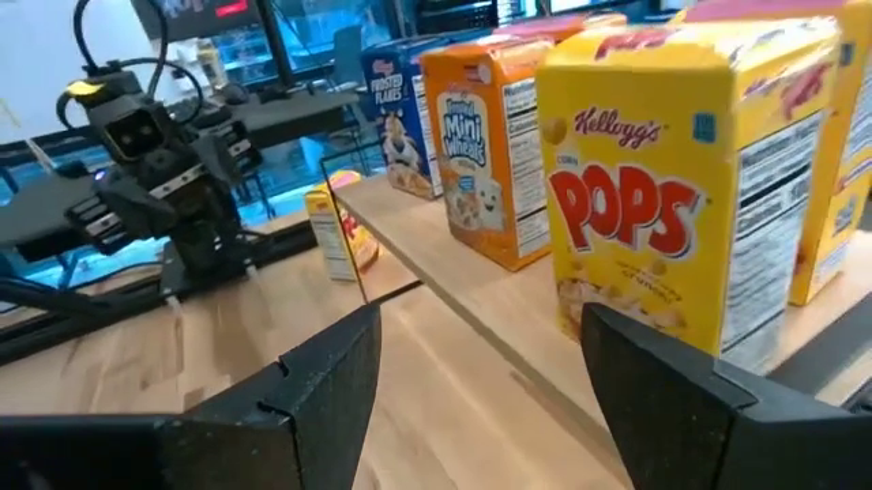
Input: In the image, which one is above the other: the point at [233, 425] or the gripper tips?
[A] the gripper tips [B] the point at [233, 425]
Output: A
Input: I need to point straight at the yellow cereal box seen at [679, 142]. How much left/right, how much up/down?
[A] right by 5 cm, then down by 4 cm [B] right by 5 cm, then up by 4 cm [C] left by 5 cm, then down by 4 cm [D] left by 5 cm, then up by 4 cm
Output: B
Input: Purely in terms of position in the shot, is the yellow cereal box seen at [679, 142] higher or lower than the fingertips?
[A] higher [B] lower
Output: A
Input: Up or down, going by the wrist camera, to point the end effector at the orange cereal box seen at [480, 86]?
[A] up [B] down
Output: A
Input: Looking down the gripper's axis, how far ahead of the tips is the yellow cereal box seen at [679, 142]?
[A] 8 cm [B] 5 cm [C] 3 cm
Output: C
